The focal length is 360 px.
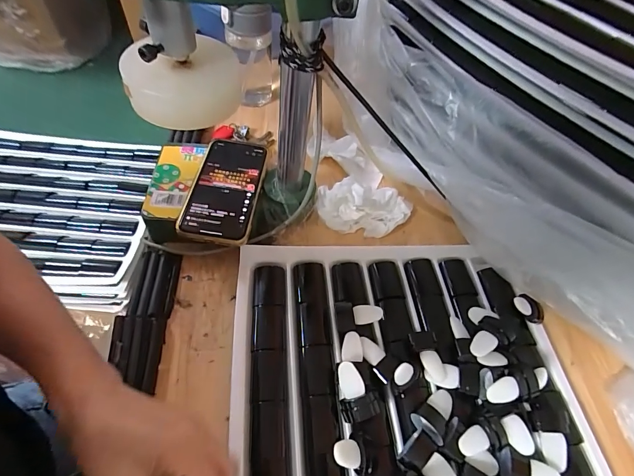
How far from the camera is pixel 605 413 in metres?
0.368

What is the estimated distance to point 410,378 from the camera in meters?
0.327

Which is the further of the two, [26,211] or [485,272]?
[26,211]

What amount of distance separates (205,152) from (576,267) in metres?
0.419

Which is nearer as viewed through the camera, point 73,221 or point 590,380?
point 590,380

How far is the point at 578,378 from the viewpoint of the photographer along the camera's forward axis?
391 mm

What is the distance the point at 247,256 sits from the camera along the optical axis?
1.318ft

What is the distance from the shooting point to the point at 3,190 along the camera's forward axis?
68.5 cm

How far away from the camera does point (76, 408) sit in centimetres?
24.5

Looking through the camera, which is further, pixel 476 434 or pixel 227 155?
pixel 227 155

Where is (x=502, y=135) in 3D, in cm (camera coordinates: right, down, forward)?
(18.4, -10.1, 35.3)

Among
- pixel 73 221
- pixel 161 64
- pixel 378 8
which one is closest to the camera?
pixel 161 64

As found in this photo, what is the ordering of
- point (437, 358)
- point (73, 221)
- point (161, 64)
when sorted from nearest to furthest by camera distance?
point (161, 64) → point (437, 358) → point (73, 221)

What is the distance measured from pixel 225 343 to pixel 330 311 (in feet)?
0.369

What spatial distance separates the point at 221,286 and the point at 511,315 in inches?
12.56

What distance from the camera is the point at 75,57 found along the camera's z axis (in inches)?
70.22

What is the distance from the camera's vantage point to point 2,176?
2.326 ft

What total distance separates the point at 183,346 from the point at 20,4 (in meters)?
2.142

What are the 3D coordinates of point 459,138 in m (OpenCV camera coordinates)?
(0.160, -0.113, 0.401)

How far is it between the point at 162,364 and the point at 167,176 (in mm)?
217

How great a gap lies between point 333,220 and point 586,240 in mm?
266

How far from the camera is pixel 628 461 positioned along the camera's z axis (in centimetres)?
34.8

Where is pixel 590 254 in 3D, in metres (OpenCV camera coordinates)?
(0.240, 0.014, 0.312)
